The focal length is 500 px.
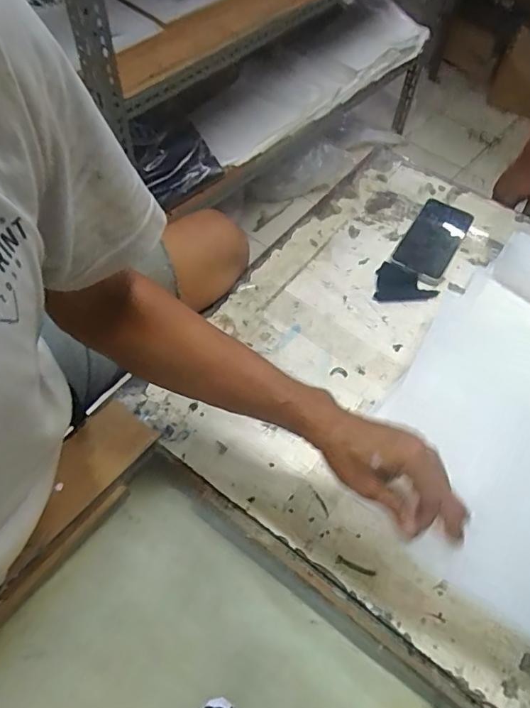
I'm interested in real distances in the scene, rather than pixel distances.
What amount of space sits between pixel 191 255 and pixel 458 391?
1.206 feet

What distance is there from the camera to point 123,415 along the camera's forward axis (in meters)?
0.58

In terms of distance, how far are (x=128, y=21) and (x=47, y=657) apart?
3.755 ft

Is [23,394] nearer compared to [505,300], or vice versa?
[23,394]

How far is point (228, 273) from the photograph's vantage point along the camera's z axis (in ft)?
2.10

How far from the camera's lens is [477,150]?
2.02 m

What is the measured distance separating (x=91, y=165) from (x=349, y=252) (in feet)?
1.56

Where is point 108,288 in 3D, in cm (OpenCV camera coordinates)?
(-13.0, -5.4, 41.9)

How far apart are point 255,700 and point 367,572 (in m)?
0.16

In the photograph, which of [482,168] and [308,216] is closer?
[308,216]

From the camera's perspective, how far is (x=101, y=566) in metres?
0.53

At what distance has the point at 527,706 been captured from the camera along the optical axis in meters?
0.44

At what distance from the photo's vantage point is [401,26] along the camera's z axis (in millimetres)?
1601

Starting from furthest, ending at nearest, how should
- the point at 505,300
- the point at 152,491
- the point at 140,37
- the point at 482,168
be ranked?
the point at 482,168
the point at 140,37
the point at 505,300
the point at 152,491

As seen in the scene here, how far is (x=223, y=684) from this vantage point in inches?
18.60

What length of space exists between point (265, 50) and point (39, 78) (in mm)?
1448

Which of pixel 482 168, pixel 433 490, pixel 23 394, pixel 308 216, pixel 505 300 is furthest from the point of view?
pixel 482 168

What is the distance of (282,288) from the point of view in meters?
0.69

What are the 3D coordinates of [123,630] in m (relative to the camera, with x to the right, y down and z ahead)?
(-0.143, 0.278, 0.502)

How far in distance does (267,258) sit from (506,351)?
0.34 meters

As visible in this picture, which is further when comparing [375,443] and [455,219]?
[455,219]

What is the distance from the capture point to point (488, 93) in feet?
6.64

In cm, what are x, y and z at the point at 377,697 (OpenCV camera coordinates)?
(10.6, 32.5, 46.9)
